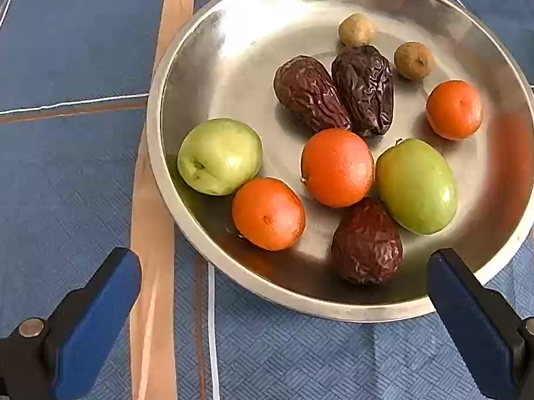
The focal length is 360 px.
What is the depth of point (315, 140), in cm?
17.4
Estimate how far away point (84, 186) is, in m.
0.195
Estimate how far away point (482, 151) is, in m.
0.200
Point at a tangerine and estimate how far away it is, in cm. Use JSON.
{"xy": [336, 156], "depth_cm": 16.5}
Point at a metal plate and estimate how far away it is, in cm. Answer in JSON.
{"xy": [218, 65], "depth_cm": 22.4}
